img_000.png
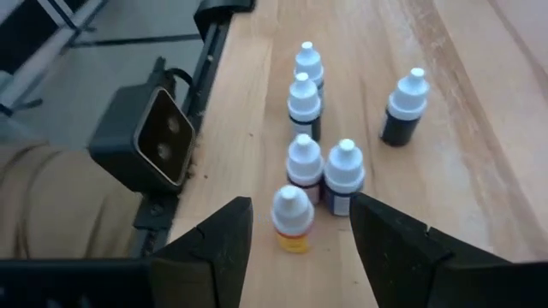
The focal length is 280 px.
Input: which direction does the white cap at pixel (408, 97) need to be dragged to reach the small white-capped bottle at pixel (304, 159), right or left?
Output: left
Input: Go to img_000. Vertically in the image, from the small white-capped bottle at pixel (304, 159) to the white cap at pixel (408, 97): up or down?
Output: up
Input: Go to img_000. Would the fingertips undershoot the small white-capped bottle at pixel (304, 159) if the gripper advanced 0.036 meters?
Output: No
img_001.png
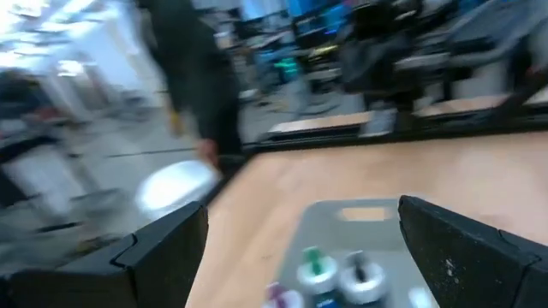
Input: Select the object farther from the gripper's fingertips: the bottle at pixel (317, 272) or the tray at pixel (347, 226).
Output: tray
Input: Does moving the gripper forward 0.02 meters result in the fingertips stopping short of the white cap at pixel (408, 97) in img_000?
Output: Yes
